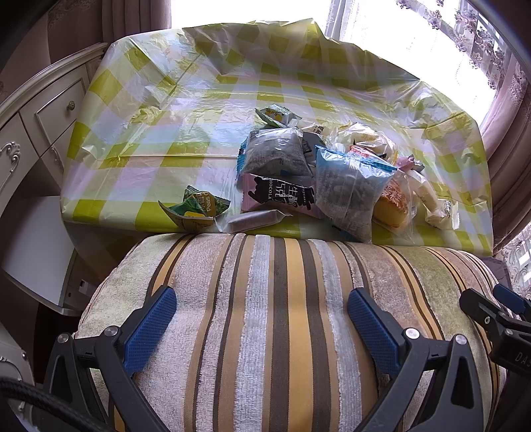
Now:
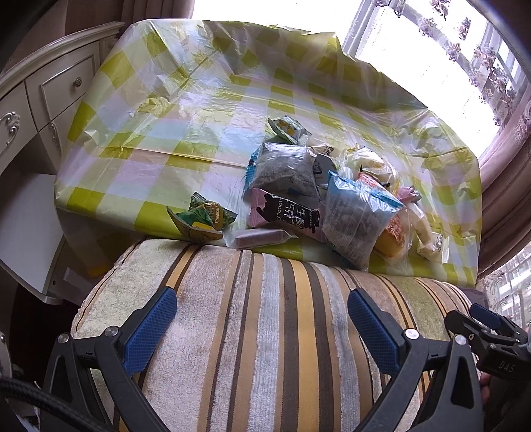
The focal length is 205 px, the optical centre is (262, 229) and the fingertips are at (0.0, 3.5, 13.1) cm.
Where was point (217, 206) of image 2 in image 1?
[207, 194]
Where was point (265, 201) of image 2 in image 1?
[256, 184]
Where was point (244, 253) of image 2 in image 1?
[236, 236]
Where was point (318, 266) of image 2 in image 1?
[314, 241]
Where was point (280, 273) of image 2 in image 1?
[270, 250]
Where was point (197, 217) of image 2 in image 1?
[188, 207]
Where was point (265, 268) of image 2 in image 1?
[255, 246]
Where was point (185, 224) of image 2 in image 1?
[177, 215]
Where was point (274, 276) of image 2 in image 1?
[264, 253]
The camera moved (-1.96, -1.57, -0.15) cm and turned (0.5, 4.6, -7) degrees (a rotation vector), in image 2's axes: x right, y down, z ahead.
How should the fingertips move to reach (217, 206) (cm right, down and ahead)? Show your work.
Same point in image 1: (207, 194)
Lens distortion: small
With the camera's turn undone = (207, 194) rotated by (-0.5, -4.6, 7) degrees = (194, 187)
Parallax in x = 194 - 217 = -23 px
Pixels from centre = 194 - 262 = -68 px
Depth = (focal length * move right - pixels from centre * move ahead) / parallax = (205 * (-1.96) - (-68) * (-0.15)) / (-23) = (-401.8 - 10.2) / (-23) = -412 / (-23) = 17.9 cm
Right of the camera = (x - centre x) * depth / focal length = (217 - 262) * 17.9 / 205 = -3.9 cm
Down from the camera = (y - centre y) * depth / focal length = (206 - 229) * 17.9 / 205 = -2.0 cm
From the fingertips = (right, down, depth) - fingertips = (-3.9, -2.0, 17.9) - (0.0, 3.5, 13.1) = (-3.9, -5.5, 4.8) cm
Between the fingers? no
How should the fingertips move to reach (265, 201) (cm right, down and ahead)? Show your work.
Same point in image 1: (256, 184)
Lens distortion: small
With the camera's turn undone = (256, 184) rotated by (-0.5, -4.6, 7) degrees = (245, 184)
Parallax in x = 245 - 265 = -20 px
Pixels from centre = 245 - 262 = -17 px
Depth = (focal length * move right - pixels from centre * move ahead) / parallax = (205 * (-1.96) - (-17) * (-0.15)) / (-20) = (-401.8 - 2.55) / (-20) = -404.35 / (-20) = 20.2 cm
Right of the camera = (x - centre x) * depth / focal length = (265 - 262) * 20.2 / 205 = 0.3 cm
Down from the camera = (y - centre y) * depth / focal length = (201 - 229) * 20.2 / 205 = -2.8 cm
From the fingertips = (right, down, depth) - fingertips = (0.3, -2.8, 20.2) - (0.0, 3.5, 13.1) = (0.3, -6.3, 7.1) cm
Between the fingers? no
